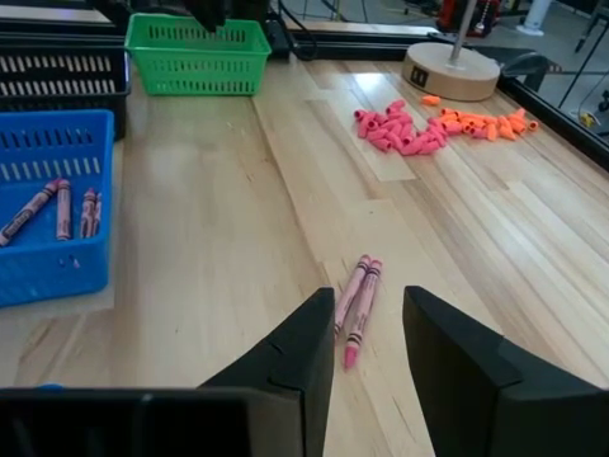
The along-axis distance from the fingertips to the pink crayon seen at 369,283 works out to 171 millimetres.
Moving straight along its axis, the tool tip reaches the level of the blue tray seen at 12,150 after 217 millimetres.
Before approaching the blue tray seen at 12,150, the arm must first move 259 millimetres left and 4 millimetres up.
